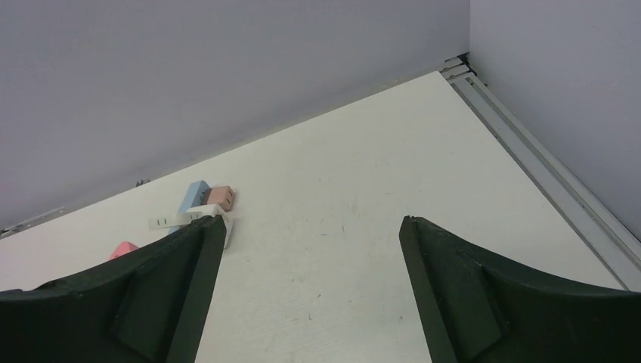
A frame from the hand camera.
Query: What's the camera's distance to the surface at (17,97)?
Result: 0.569 meters.
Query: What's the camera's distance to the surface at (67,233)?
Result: 0.687 meters.
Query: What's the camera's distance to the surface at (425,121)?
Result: 0.557 meters.
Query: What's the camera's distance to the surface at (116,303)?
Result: 0.070 meters.
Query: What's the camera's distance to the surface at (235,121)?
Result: 0.688 meters.
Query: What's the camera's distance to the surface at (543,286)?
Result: 0.065 meters.
